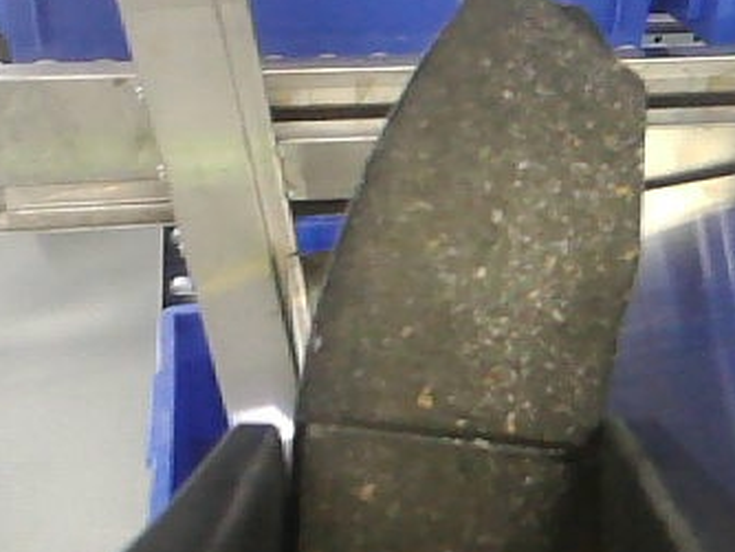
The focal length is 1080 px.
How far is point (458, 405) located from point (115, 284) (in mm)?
2049

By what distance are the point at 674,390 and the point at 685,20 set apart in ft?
1.198

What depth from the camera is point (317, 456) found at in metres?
0.116

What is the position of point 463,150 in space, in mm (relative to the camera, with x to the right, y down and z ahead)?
(11, -15, 128)

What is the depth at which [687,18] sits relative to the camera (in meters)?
0.748

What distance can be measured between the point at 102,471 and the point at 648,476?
5.368ft

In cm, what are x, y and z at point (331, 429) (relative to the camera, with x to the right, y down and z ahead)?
(-0.4, 1.6, 11.6)

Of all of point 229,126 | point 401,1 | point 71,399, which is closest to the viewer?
point 229,126

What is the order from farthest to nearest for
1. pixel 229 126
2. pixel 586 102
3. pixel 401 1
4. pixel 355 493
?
pixel 401 1 > pixel 229 126 > pixel 586 102 > pixel 355 493

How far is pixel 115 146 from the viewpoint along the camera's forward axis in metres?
0.638

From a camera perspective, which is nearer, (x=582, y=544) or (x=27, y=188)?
(x=582, y=544)

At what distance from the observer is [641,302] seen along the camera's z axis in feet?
1.815

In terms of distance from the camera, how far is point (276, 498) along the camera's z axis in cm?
11.4

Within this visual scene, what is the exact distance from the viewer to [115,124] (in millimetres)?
631

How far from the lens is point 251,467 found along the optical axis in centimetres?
11.3

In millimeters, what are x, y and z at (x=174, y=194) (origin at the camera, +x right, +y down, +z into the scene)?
(-106, -45, 606)

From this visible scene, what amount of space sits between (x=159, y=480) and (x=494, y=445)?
0.863m

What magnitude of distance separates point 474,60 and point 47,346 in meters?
1.920

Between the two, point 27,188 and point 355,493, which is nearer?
point 355,493

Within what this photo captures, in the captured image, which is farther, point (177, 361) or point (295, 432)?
point (177, 361)

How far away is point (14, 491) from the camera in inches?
65.12

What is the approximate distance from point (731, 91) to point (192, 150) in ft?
1.152

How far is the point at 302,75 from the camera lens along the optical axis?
64.4 cm
